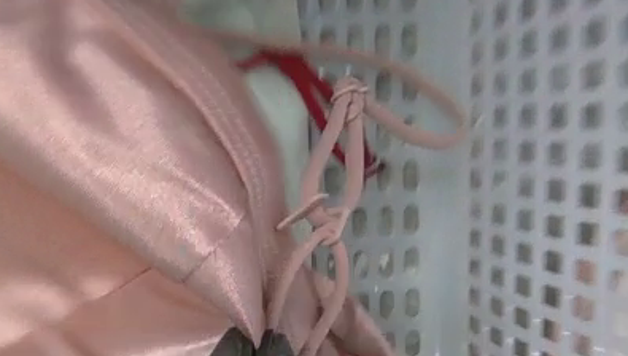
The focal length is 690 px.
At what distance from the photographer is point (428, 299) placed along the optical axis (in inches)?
10.09

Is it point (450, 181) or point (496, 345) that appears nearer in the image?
point (496, 345)

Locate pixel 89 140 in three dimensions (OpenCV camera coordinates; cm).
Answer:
(-4.9, -0.8, 15.0)

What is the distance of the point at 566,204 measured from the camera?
191mm

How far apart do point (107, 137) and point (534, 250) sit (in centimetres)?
12.7

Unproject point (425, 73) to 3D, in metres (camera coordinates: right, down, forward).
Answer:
(0.039, -0.036, 0.250)

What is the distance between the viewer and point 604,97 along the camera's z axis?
6.94 inches

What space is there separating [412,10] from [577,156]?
3.47 inches

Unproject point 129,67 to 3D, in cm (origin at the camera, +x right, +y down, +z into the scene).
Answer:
(-4.1, -2.4, 15.6)

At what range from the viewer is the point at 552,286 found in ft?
0.660

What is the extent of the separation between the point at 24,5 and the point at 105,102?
30mm

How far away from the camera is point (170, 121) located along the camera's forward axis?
15.4cm

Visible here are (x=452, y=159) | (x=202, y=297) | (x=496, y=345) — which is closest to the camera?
(x=202, y=297)

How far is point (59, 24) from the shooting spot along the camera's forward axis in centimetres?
15.8

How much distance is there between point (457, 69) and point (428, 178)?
0.129 ft

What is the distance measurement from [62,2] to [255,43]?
0.077 metres

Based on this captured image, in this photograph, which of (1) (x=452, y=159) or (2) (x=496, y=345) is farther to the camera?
(1) (x=452, y=159)

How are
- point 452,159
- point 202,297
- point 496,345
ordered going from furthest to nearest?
point 452,159 > point 496,345 > point 202,297

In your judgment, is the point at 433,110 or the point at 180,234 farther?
the point at 433,110

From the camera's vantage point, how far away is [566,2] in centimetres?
19.3

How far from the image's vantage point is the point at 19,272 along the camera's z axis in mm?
158

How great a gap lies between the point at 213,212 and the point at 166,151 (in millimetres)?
17

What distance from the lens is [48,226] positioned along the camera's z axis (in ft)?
0.515
